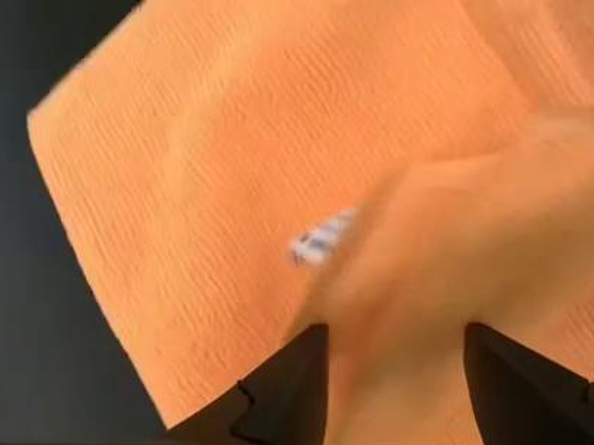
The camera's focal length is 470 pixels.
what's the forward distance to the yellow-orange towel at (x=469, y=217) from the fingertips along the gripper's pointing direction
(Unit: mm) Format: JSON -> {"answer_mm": 21}
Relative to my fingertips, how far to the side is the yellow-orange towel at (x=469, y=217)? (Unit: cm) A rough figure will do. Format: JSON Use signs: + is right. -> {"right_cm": 2}
